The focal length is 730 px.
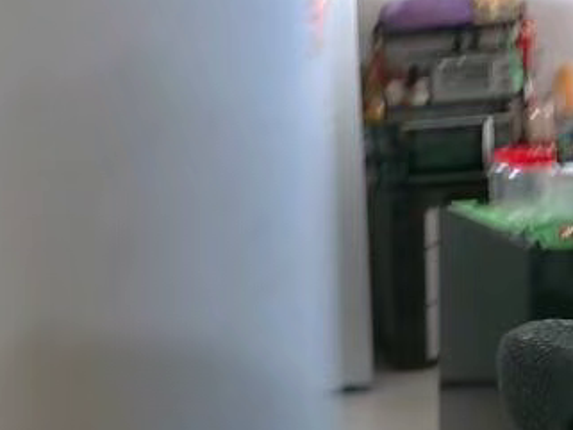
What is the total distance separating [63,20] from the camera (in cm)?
6.0

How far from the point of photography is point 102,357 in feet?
0.20

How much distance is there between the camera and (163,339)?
6.1cm

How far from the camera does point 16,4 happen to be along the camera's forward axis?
6.1 cm
